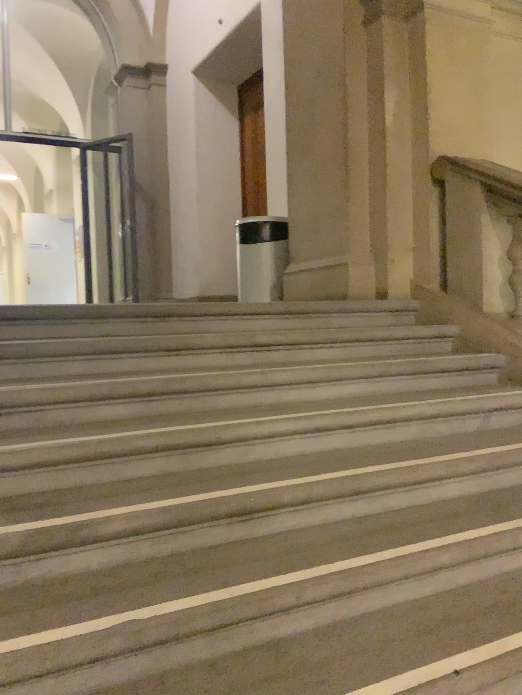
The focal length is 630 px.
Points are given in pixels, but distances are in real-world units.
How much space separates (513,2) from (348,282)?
2194 millimetres

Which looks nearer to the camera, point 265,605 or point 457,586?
point 265,605

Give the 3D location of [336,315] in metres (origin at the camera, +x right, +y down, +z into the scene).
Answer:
(0.42, -0.18, 3.46)

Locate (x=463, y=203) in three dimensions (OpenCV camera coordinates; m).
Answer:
(1.17, -0.83, 3.62)

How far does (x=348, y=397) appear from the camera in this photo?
276 centimetres

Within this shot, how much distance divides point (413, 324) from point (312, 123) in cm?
163

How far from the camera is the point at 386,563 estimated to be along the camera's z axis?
180 cm

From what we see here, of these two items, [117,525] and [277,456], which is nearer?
[117,525]

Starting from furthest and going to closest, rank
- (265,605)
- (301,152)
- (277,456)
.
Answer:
1. (301,152)
2. (277,456)
3. (265,605)

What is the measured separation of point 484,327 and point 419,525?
1631 mm

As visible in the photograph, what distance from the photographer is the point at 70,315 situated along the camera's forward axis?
9.62ft

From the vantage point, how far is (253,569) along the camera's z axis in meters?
1.75

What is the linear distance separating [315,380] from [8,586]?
1603mm

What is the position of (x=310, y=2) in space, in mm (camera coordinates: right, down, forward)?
(325, -2298, 4140)

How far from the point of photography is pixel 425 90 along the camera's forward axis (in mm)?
3783

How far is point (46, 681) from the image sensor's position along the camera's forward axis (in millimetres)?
1398

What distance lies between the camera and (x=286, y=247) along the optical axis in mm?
4654

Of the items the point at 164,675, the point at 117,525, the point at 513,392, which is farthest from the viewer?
the point at 513,392

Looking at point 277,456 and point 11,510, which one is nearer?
point 11,510

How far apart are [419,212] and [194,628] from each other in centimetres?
296

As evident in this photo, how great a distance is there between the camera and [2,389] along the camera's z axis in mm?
2250

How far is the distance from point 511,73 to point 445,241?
141 centimetres

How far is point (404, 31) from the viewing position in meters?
3.80
